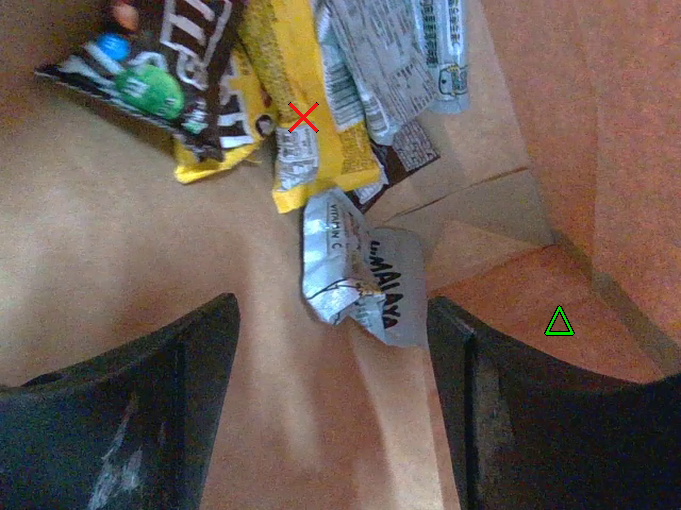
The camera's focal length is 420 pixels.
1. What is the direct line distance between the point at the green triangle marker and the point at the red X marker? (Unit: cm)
About 18.5 cm
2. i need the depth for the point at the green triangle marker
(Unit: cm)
About 24.5 cm
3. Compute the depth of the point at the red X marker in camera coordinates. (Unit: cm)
About 19.6 cm
